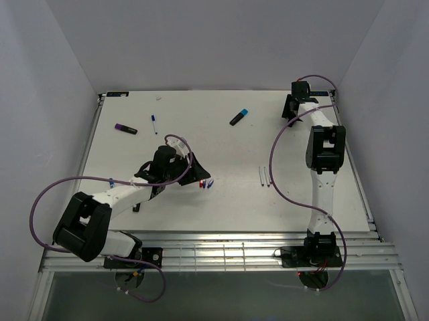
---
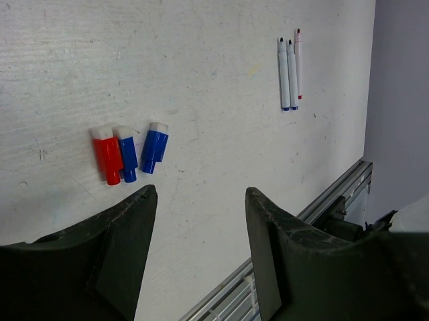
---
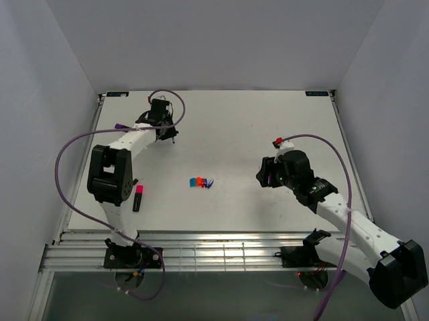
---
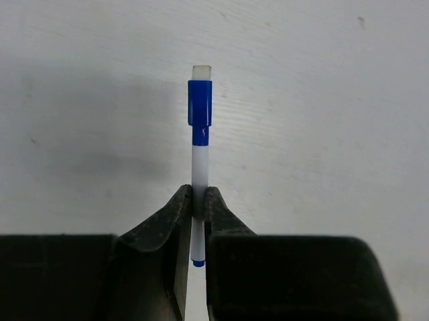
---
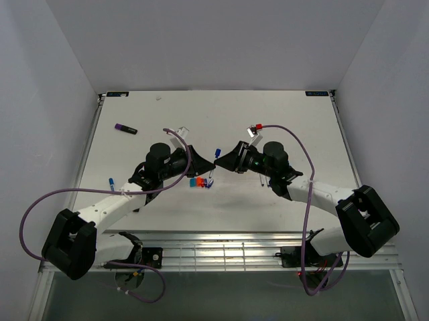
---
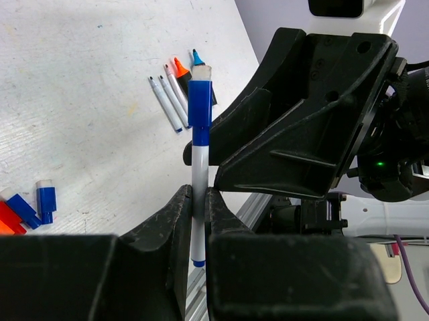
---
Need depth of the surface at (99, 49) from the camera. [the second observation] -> 172 mm.
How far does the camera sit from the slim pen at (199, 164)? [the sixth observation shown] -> 137 mm.
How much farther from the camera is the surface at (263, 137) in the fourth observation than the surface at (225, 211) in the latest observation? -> 117 mm.
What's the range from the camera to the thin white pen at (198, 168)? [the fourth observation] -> 138 mm.
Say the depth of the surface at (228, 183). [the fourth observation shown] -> 222 mm.
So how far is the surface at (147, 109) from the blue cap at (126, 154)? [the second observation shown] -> 43 mm.
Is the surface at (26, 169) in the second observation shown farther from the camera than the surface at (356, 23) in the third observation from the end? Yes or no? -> No.
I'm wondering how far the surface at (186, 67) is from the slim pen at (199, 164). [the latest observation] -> 339 mm.
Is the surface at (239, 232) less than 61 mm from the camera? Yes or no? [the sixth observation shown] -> No.
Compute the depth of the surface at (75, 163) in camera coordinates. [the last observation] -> 272 mm.
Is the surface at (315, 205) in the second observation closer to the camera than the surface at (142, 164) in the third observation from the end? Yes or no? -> No.
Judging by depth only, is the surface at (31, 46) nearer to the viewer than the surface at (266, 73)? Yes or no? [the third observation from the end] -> Yes.
